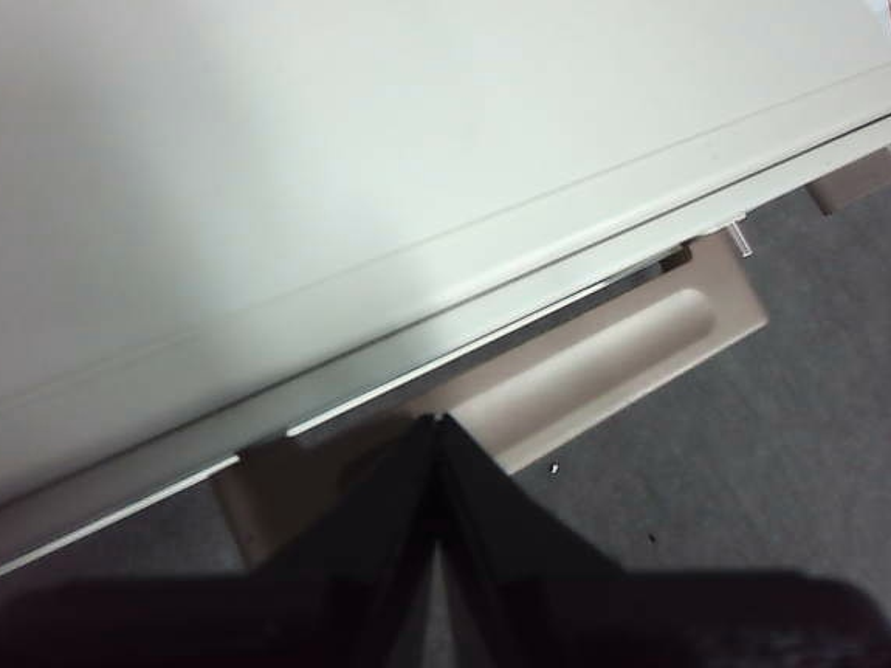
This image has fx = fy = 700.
need to line the fingers up with the handle located at column 609, row 358, which way, left or right?
[a] left
[b] right
b
In gripper-forward terms, how far away is the handle located at column 609, row 358 from the tips?
[a] 2 cm
[b] 3 cm
b
